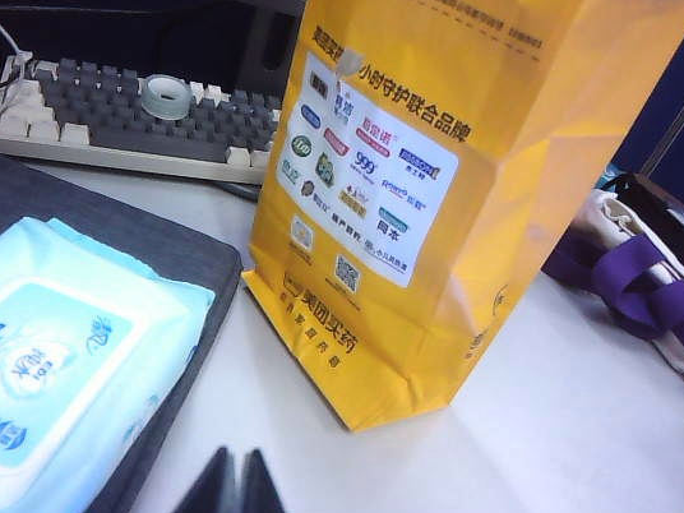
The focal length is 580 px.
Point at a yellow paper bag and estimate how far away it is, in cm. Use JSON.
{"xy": [453, 152], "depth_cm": 26.3}
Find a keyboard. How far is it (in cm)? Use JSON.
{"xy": [138, 121], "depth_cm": 53.3}
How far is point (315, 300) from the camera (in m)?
0.384
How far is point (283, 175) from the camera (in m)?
0.368
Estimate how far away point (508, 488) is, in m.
0.359
